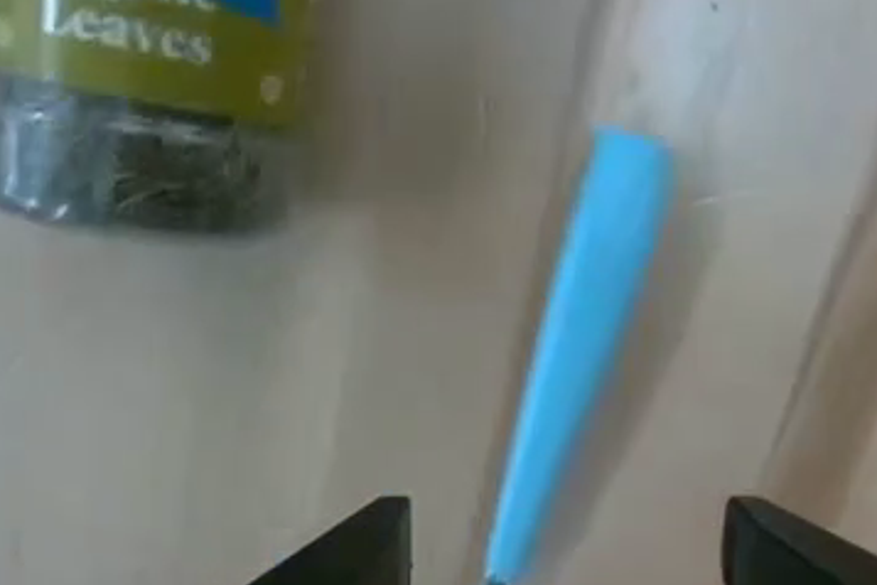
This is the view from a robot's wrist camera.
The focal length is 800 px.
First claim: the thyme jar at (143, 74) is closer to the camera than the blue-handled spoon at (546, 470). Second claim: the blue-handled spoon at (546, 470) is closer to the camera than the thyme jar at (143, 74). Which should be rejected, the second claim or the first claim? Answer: the second claim
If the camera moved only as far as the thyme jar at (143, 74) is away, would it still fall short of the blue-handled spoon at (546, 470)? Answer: yes
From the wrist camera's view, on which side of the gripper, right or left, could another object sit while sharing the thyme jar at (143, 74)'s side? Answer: left
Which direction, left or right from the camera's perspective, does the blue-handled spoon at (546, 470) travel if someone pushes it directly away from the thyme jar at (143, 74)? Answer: right
